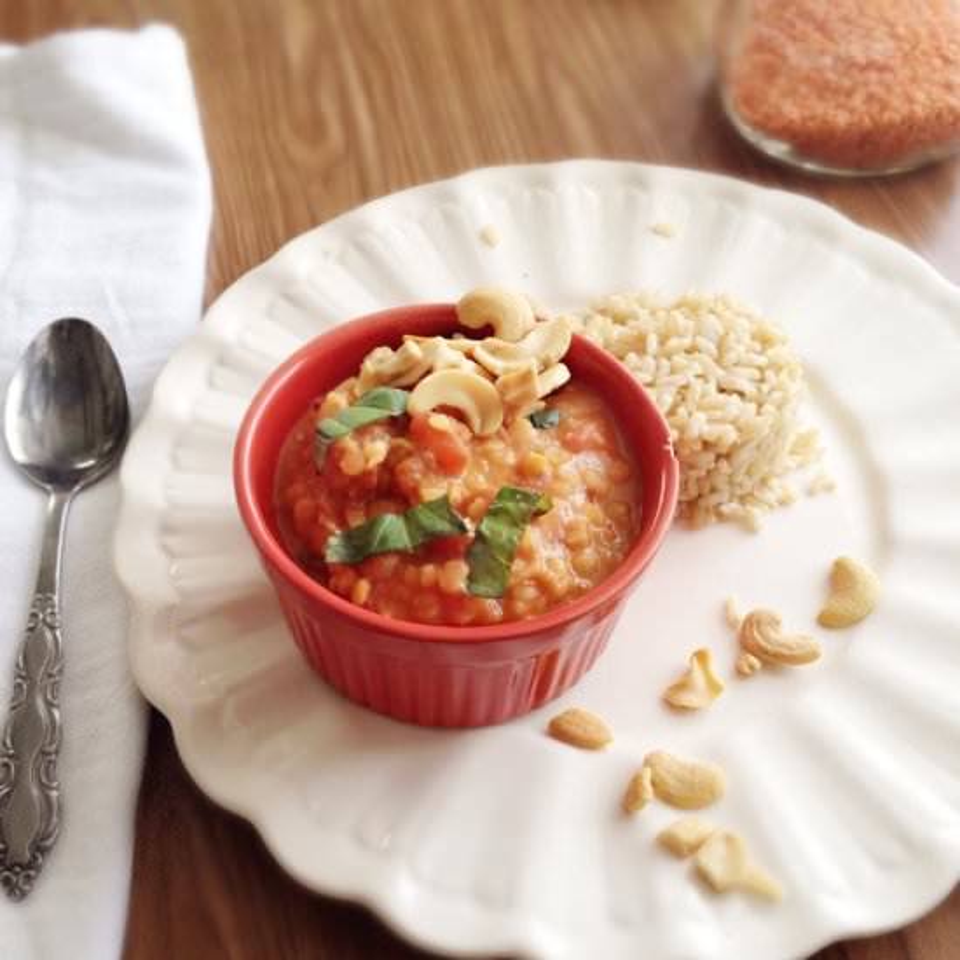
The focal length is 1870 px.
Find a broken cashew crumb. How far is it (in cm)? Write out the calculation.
Pixel: (733, 868)
Edge pixels: (700, 847), (779, 898)
Size in pixels = sqrt((779 - 700)^2 + (898 - 847)^2) = 94 px
True size: about 2.0 cm
Distance from the camera = focal length * true size / size in pixels = 1870 * 2.0 / 94 = 39.8 cm
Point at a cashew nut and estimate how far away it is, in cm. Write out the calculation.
Pixel: (459, 398)
Edge pixels: (416, 386), (501, 411)
Size in pixels = sqrt((501 - 416)^2 + (411 - 386)^2) = 89 px
True size: about 2.0 cm
Distance from the camera = focal length * true size / size in pixels = 1870 * 2.0 / 89 = 42.0 cm
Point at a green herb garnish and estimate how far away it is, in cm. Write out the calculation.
Pixel: (395, 533)
Edge pixels: (325, 552), (458, 515)
Size in pixels = sqrt((458 - 325)^2 + (552 - 515)^2) = 138 px
True size: about 2.9 cm
Distance from the camera = focal length * true size / size in pixels = 1870 * 2.9 / 138 = 39.3 cm
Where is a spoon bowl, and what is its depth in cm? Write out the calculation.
Pixel: (67, 407)
Edge pixels: (60, 487), (74, 318)
Size in pixels = sqrt((74 - 60)^2 + (487 - 318)^2) = 170 px
True size: about 4.5 cm
Distance from the camera = focal length * true size / size in pixels = 1870 * 4.5 / 170 = 49.5 cm
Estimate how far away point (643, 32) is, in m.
0.65
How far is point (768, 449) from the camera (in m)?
0.47
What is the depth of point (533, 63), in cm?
63.4
